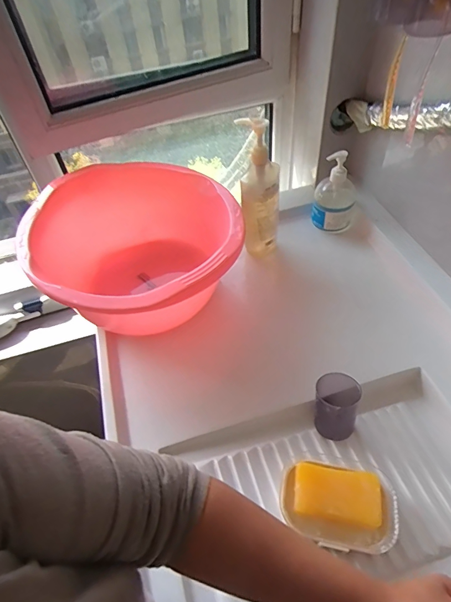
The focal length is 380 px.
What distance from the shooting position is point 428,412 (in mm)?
597

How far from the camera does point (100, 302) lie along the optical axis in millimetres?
528

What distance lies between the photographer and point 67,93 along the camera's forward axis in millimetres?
746

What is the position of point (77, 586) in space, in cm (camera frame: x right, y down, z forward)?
(-9.5, 18.3, 24.3)

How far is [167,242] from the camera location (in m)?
0.813

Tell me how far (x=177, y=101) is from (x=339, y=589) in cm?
86.3

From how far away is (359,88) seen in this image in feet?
2.443

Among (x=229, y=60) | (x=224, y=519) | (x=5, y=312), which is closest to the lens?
(x=224, y=519)

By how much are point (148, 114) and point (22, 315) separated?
666 millimetres

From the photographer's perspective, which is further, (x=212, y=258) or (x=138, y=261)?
(x=138, y=261)

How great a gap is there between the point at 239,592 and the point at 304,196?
32.13 inches

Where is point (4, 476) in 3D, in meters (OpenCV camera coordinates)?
(-0.123, 0.097, 0.211)

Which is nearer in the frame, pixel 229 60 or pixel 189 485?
pixel 189 485

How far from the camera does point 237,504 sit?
0.351 m

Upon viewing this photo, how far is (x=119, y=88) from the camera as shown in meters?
0.767

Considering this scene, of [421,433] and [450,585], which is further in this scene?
[421,433]

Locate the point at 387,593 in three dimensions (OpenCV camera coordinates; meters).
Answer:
(0.141, 0.254, 0.330)

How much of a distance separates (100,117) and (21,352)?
0.690 metres

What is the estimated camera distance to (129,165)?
0.757m

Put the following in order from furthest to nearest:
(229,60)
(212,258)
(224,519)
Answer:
(229,60), (212,258), (224,519)

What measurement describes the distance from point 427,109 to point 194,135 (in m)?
0.547

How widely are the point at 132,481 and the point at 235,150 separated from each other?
920 mm

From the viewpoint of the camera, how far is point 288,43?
0.798 meters
